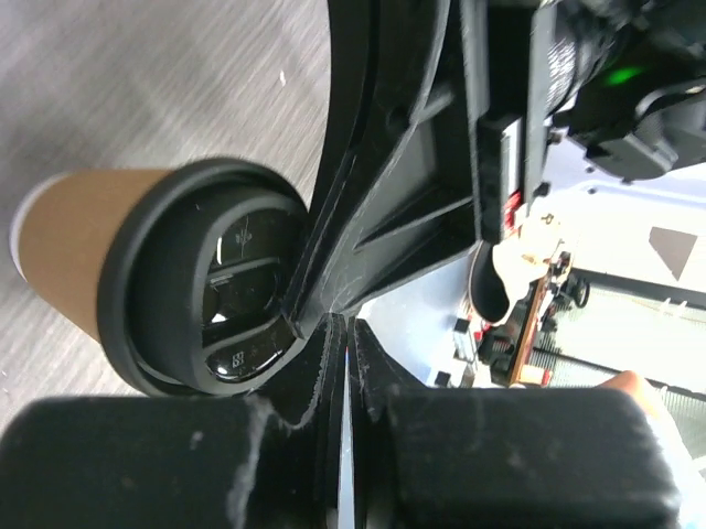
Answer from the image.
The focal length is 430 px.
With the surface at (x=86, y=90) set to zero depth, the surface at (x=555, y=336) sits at 3.63 meters.
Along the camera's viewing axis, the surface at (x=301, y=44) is 0.30 meters out.
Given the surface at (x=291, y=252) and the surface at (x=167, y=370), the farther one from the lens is the surface at (x=291, y=252).
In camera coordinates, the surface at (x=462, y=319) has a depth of 0.86 meters.
